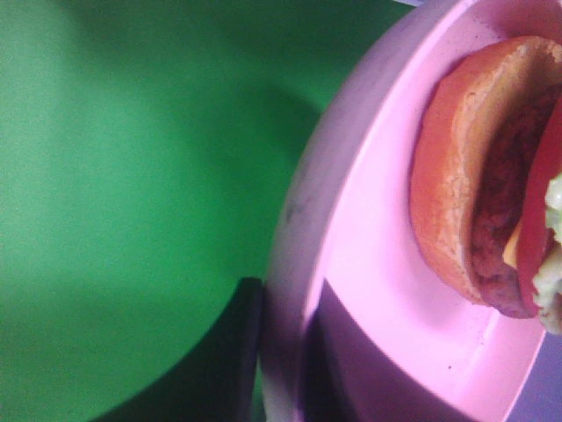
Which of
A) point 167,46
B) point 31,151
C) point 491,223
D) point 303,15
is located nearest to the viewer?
point 491,223

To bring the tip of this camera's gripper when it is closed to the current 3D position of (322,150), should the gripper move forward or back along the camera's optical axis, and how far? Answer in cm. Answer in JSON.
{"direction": "back", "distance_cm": 2.1}

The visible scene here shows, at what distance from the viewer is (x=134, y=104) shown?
205mm

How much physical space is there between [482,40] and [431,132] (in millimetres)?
37

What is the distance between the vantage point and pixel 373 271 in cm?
15.1

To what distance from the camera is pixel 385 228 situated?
15.2 centimetres

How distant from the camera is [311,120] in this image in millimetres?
286

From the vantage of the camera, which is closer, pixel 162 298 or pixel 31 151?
pixel 31 151

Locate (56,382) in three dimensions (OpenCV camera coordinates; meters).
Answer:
(-0.102, 0.086, 0.202)

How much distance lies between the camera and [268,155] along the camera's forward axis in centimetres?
26.6

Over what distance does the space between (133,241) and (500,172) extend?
0.535 ft

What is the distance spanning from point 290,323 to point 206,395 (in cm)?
3.1

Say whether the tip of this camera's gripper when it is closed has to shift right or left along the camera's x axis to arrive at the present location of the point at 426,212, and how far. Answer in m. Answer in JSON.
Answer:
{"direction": "right", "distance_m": 0.050}

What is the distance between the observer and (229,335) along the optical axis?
8.6 cm

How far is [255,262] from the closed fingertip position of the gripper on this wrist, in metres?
0.152

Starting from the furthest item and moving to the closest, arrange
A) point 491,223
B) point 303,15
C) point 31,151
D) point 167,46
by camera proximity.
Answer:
point 303,15 > point 167,46 > point 31,151 > point 491,223

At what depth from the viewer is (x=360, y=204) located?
140 millimetres

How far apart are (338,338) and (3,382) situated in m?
0.170

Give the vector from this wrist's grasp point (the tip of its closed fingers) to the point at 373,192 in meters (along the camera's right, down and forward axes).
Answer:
(0.030, -0.032, 0.024)

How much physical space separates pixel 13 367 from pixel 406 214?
0.175 metres

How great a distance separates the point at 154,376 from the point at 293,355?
6.87 inches

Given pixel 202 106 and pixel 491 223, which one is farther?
pixel 202 106

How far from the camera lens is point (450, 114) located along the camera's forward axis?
5.63 inches

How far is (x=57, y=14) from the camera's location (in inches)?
7.04

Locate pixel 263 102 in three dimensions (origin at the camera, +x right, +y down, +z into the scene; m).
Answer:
(-0.010, -0.054, 0.258)

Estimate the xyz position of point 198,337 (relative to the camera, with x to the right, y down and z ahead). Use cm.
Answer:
(-4.7, 8.2, 25.3)

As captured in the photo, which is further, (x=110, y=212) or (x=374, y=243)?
(x=110, y=212)
